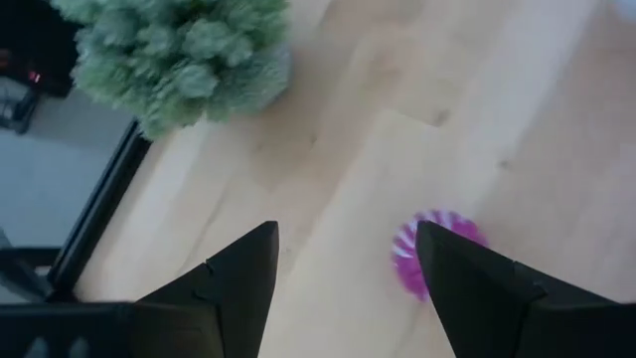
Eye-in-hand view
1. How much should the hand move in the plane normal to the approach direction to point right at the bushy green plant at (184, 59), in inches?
The alignment correction needed for the bushy green plant at (184, 59) in the gripper's frame is 3.5 in to the left and 2.3 in up.
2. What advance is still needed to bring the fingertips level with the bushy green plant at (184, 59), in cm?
Approximately 10.1 cm.
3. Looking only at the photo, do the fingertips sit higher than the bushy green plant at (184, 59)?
No.
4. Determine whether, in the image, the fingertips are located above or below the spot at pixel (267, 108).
The fingertips appear below the spot at pixel (267, 108) in the image.
